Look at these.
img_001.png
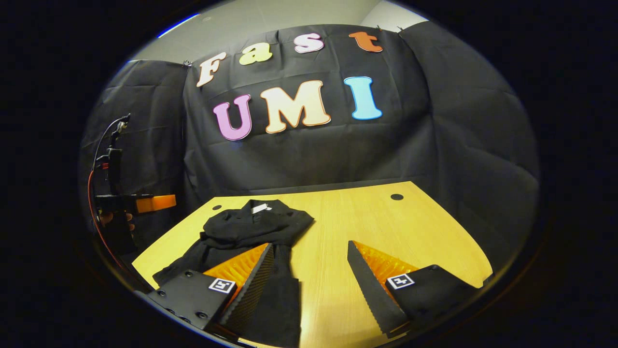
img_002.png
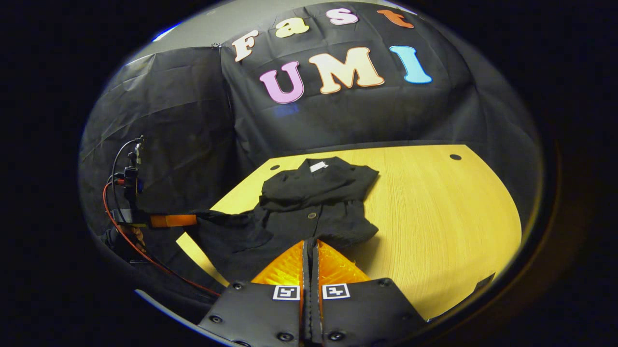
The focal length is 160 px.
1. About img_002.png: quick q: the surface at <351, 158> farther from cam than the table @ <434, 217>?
yes
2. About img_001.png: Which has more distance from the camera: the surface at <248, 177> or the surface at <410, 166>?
the surface at <248, 177>
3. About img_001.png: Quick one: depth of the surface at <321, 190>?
around 938 millimetres
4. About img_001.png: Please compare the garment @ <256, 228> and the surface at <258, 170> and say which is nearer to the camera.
the garment @ <256, 228>
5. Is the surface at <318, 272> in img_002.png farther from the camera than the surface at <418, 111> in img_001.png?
no
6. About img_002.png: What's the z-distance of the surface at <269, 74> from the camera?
around 763 millimetres
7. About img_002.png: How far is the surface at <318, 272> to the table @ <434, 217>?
around 314 millimetres
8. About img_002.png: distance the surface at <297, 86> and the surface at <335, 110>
around 295 millimetres
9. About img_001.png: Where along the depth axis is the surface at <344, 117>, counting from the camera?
around 742 millimetres
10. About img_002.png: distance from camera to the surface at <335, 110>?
around 799 millimetres
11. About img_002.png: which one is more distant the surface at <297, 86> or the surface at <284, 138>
the surface at <284, 138>
